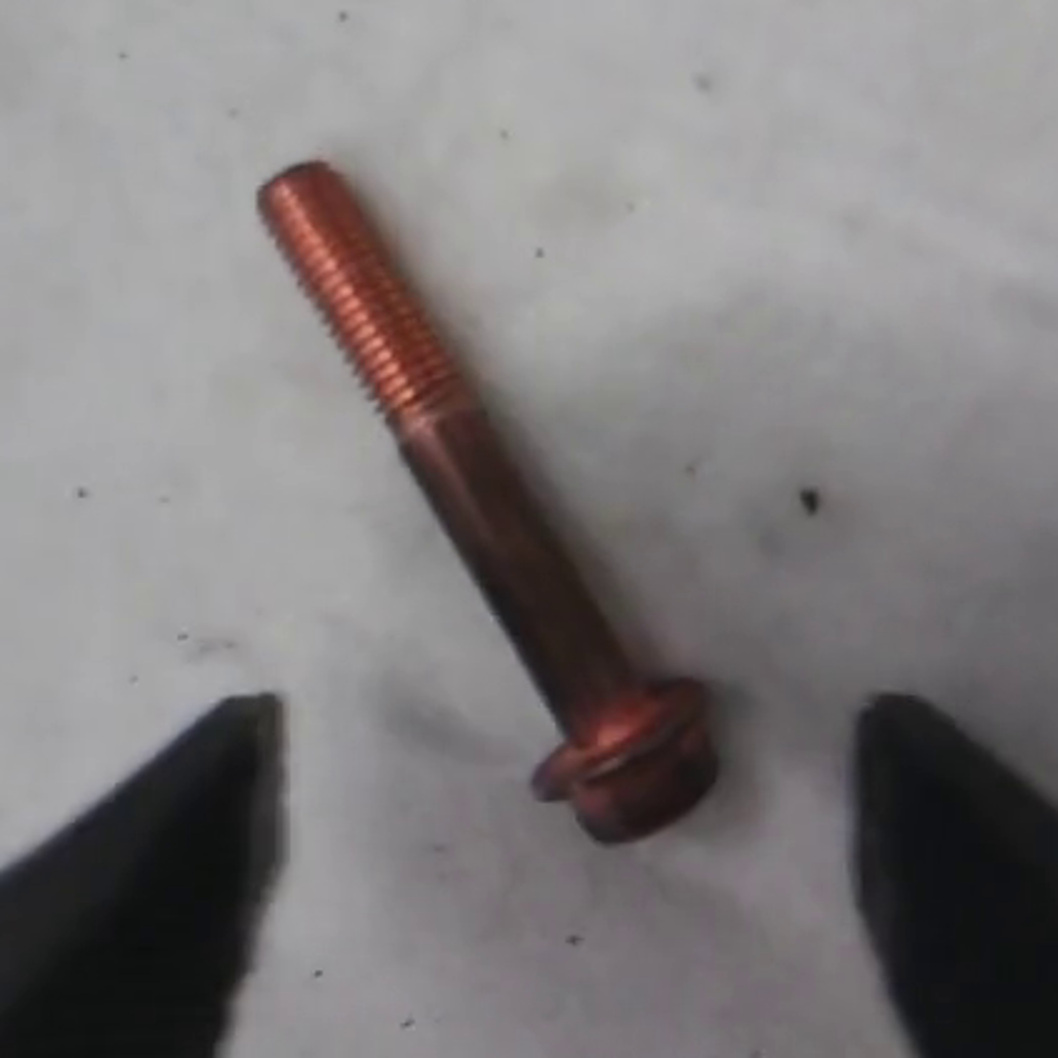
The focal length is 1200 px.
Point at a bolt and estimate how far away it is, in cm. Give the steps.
Location: (483, 506)
Edges: (367, 206), (661, 827)
Size in the image = sqrt((661 - 367)**2 + (827 - 206)**2) = 687 px
Actual size ~ 7.4 cm
Depth = focal length * actual size / size in the image = 1200 * 7.4 / 687 = 12.9 cm
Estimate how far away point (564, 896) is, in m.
0.143
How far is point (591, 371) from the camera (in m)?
0.129
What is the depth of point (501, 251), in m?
0.128
